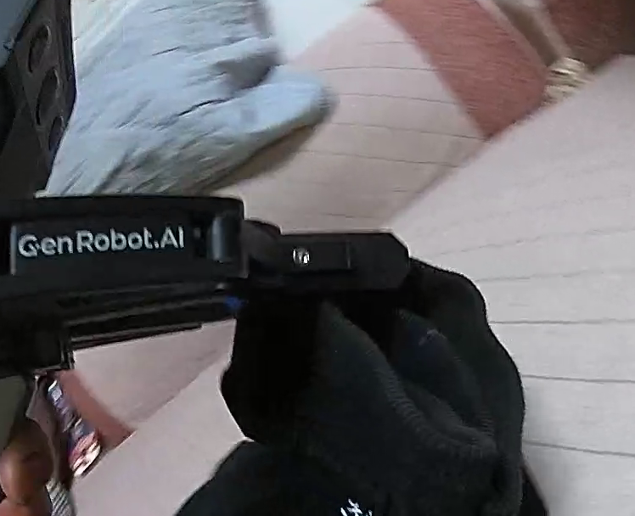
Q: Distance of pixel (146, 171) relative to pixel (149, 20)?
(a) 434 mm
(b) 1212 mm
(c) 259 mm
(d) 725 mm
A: (c)
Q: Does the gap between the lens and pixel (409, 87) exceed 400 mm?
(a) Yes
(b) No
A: (a)
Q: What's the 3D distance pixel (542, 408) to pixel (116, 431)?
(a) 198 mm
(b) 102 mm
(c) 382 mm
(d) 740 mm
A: (d)
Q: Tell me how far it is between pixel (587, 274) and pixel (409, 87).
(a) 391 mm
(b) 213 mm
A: (a)
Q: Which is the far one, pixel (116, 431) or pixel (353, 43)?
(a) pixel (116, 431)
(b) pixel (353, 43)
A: (a)
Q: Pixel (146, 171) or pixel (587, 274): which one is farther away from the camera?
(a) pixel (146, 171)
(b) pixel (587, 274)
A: (a)
